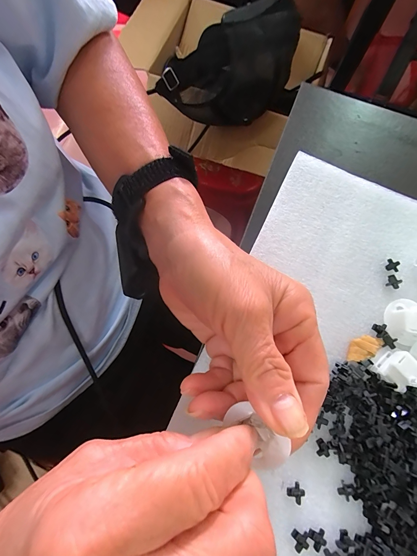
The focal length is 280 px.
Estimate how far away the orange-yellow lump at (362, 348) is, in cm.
19.7
